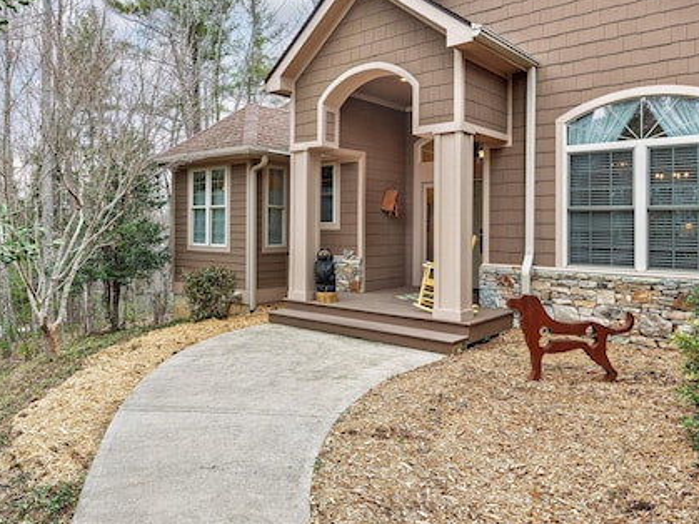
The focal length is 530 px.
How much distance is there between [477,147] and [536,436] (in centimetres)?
553

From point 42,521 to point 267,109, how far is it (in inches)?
400

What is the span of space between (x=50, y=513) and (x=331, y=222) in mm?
7406

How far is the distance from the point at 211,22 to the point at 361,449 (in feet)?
51.8

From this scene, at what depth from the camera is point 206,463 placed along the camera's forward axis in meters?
3.71

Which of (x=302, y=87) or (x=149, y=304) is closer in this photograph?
(x=302, y=87)

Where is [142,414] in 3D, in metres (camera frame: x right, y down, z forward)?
(-1.81, 1.32, 4.56)

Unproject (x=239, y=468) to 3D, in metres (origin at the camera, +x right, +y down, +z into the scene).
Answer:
(-0.76, 1.38, 3.65)

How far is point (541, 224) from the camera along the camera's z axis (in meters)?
7.88

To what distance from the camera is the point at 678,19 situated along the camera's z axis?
697 cm

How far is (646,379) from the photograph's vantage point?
573cm

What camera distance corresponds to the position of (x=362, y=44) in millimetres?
7469

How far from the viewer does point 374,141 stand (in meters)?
9.91

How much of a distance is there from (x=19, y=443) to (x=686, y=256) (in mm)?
7546

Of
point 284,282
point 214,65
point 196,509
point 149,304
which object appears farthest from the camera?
point 214,65

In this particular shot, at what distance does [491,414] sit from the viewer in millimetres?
4662

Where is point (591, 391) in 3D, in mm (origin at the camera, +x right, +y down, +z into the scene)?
(2176, 1158, 5289)

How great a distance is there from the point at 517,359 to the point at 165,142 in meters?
8.24

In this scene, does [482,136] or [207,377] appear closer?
[207,377]

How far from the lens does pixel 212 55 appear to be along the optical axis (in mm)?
16344

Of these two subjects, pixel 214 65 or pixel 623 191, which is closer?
pixel 623 191

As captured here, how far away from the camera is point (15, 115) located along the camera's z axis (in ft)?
24.1

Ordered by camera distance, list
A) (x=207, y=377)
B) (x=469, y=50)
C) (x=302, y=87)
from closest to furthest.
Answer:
(x=207, y=377) < (x=469, y=50) < (x=302, y=87)
